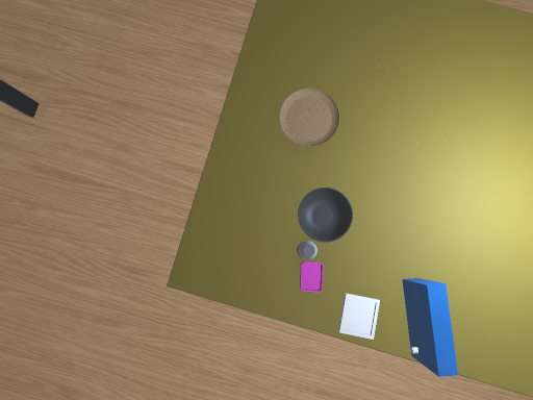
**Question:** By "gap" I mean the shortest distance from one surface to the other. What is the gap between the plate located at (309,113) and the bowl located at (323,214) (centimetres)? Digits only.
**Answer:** 12.5

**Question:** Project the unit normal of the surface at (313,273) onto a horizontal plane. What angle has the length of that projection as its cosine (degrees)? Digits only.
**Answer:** 90

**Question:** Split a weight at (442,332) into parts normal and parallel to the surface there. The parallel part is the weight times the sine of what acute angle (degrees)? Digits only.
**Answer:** 0

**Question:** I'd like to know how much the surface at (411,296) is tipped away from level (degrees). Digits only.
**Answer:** 90

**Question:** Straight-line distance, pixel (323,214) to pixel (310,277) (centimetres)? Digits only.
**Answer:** 17.6

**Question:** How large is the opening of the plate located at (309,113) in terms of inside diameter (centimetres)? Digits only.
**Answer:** 16.6

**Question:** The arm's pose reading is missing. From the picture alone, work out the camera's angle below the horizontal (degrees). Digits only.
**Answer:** 83

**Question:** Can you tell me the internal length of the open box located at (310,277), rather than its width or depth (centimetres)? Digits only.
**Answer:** 7.1

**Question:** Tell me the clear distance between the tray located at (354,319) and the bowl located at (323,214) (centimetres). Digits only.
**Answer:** 14.7

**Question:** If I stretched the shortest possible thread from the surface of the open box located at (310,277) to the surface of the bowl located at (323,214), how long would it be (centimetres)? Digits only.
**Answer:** 5.6

